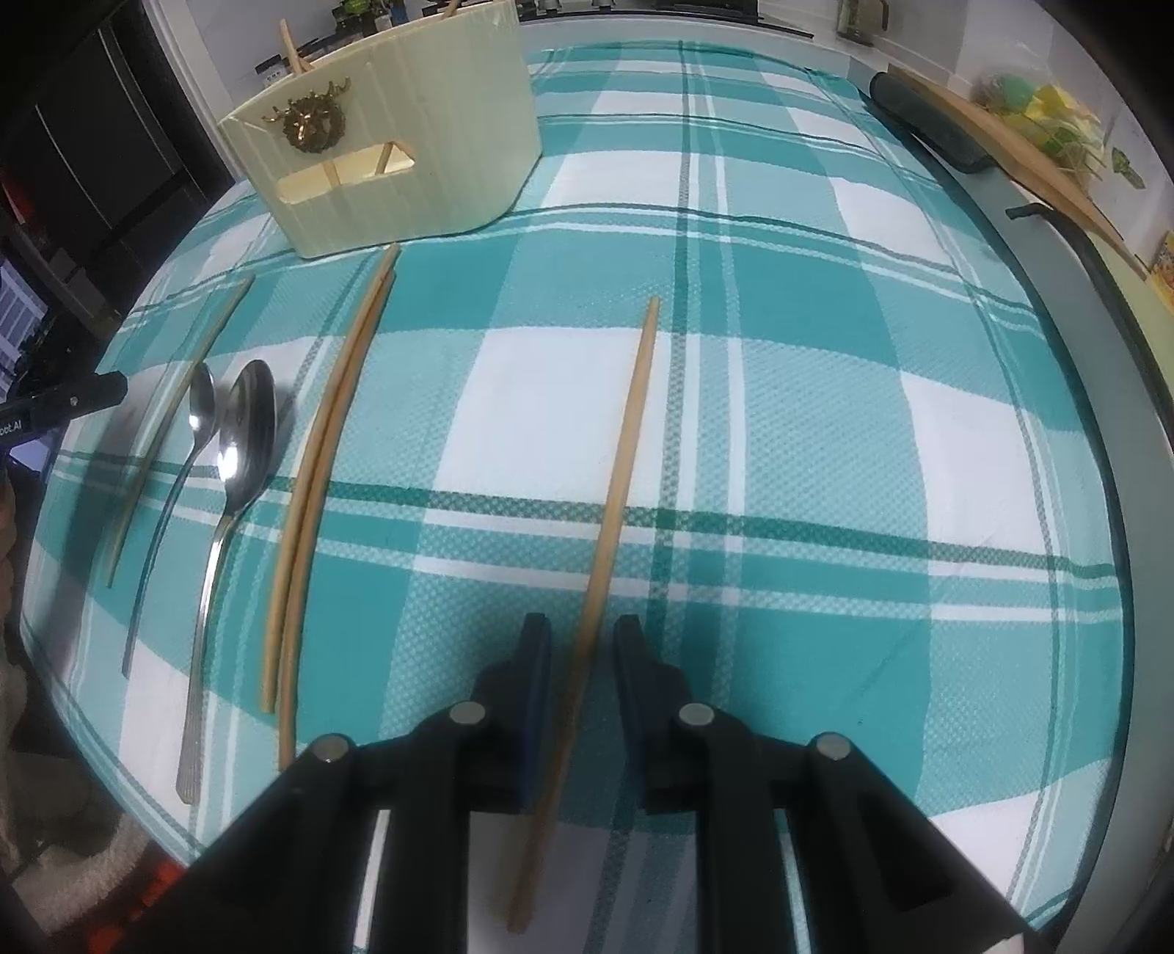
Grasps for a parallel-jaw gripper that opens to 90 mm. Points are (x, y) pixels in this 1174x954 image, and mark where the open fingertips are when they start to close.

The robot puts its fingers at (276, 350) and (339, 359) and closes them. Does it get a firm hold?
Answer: No

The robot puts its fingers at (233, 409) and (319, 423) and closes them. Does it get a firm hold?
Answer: Yes

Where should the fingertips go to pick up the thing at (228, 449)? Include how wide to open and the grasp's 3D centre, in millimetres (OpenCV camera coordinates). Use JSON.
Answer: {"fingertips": [[211, 457], [320, 417]], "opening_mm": 73, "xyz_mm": [-142, -31, 163]}

